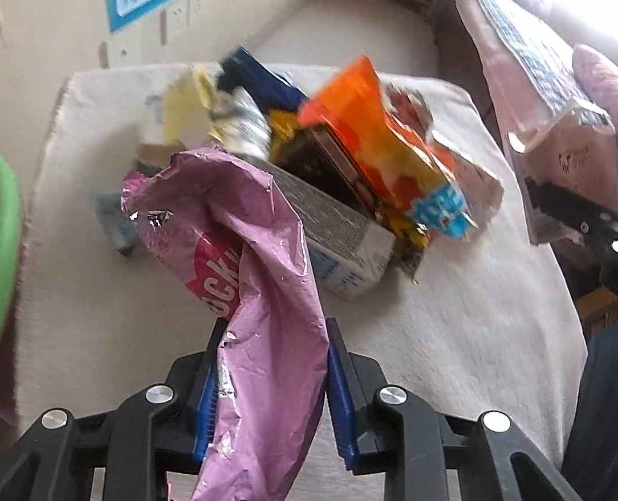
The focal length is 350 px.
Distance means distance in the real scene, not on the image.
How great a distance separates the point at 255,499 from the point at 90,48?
0.594 metres

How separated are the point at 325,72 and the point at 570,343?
1.414 ft

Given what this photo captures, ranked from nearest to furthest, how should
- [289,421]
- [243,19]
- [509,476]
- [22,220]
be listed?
[509,476]
[289,421]
[22,220]
[243,19]

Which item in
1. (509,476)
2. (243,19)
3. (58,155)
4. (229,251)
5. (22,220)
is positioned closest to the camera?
(509,476)

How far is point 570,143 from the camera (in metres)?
0.144

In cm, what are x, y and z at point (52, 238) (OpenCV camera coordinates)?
(-18.7, -0.8, 20.8)

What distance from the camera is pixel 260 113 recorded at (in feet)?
0.872

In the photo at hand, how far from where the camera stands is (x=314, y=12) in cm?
143.8

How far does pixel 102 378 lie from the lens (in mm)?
180

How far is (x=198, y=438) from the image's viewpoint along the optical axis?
6.7 centimetres

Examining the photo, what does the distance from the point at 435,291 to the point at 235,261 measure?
8.58 inches

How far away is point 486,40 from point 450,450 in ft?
3.863

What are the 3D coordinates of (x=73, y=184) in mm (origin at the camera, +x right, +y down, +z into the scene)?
(-188, -53, 233)

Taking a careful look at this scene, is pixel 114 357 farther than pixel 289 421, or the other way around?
pixel 114 357

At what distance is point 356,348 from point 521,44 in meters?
1.011

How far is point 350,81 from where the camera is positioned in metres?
0.202

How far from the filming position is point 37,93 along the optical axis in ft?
1.112

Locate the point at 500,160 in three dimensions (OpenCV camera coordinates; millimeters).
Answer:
(264, -120, 416)

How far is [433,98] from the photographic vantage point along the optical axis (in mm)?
429

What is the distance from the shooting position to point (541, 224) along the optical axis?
0.584 feet

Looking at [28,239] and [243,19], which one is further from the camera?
[243,19]

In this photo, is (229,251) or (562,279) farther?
(562,279)

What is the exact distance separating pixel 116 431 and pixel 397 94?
31.4 centimetres
